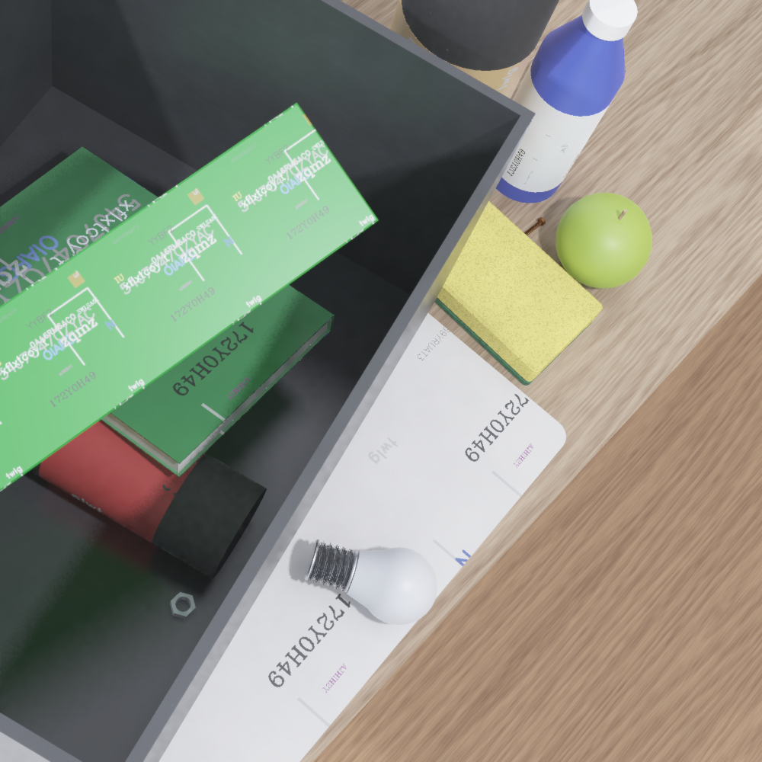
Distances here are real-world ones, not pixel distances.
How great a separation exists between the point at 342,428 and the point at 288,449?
0.229 metres

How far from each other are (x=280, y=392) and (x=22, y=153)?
23.2 centimetres

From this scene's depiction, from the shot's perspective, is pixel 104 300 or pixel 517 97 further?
pixel 517 97

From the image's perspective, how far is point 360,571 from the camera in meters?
0.792

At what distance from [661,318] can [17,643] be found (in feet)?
1.567

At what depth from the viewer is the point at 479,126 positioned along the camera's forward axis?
2.429 ft

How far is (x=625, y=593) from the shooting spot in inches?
62.55

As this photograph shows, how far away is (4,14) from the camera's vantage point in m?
0.788

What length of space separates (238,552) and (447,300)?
22.0 cm

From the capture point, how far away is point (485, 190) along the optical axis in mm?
694

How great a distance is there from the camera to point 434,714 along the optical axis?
1486 mm

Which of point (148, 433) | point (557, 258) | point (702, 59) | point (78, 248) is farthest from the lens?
point (702, 59)

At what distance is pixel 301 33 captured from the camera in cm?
75.0

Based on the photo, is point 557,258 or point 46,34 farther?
point 557,258

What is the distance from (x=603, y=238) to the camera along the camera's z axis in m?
0.900

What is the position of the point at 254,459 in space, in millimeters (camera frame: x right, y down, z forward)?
(-78, 48, 842)

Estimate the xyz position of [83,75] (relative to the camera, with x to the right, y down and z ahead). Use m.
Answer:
(-0.193, -0.198, 0.889)
